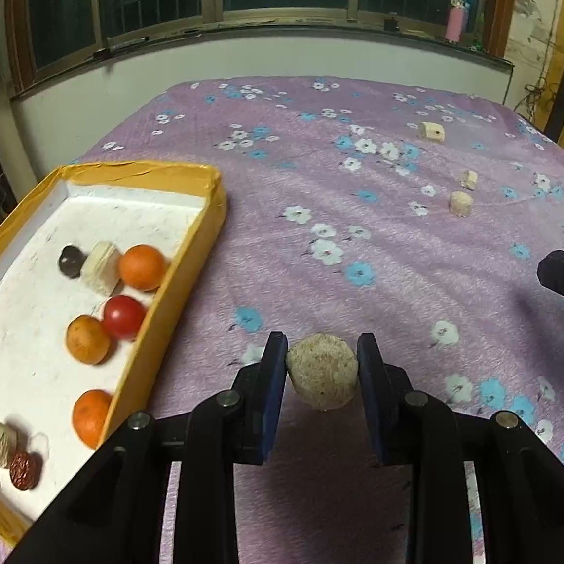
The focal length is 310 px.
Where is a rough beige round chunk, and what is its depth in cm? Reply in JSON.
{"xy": [322, 377], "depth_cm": 10.2}
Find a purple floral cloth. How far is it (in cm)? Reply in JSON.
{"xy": [374, 274], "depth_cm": 21.0}
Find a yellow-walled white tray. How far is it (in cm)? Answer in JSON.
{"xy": [162, 323], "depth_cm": 14.5}
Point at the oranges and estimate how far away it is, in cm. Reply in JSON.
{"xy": [142, 266], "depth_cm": 16.9}
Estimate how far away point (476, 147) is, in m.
0.38
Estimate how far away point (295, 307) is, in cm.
18.9
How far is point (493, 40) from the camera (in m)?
0.89
